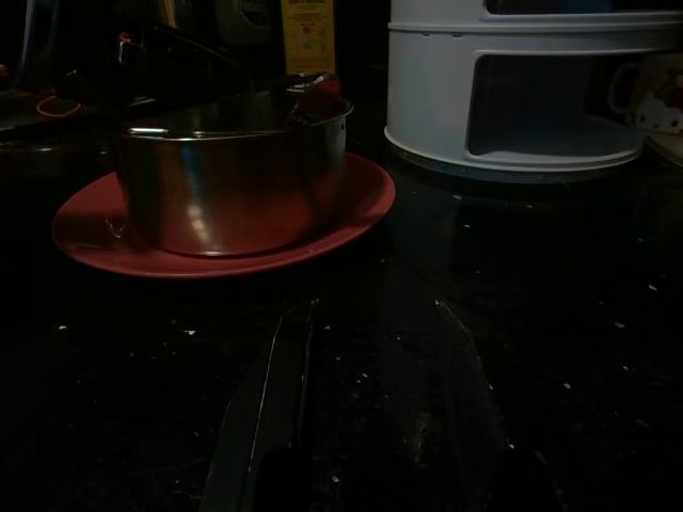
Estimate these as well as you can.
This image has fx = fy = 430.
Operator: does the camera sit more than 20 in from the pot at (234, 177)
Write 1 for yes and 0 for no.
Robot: 0
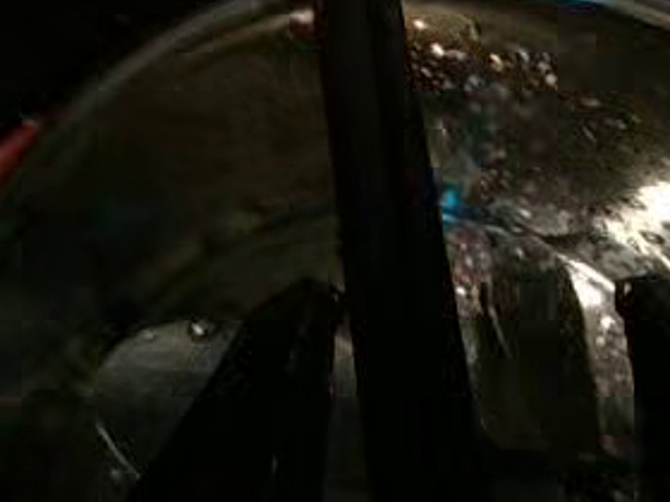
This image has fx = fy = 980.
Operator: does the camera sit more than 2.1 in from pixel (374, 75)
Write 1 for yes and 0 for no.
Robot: 1
